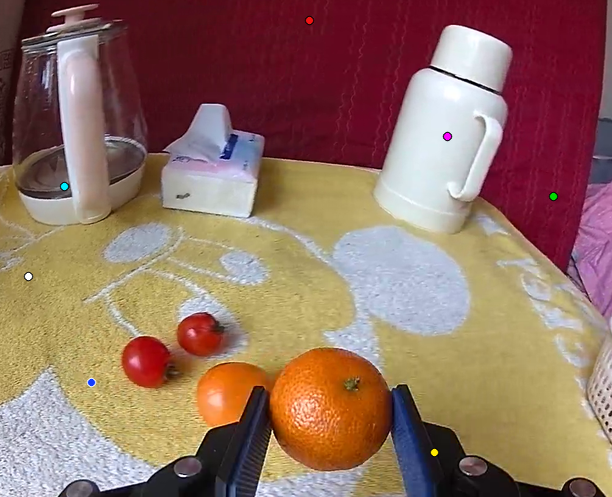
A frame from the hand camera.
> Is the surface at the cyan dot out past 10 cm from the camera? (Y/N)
Y.
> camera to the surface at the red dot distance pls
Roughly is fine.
78 cm.
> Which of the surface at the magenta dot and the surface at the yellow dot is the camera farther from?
The surface at the magenta dot.
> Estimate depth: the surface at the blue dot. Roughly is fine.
19 cm.
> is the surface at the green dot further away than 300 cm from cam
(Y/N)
N.
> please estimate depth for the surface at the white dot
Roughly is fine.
24 cm.
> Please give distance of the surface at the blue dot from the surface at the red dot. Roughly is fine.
87 cm.
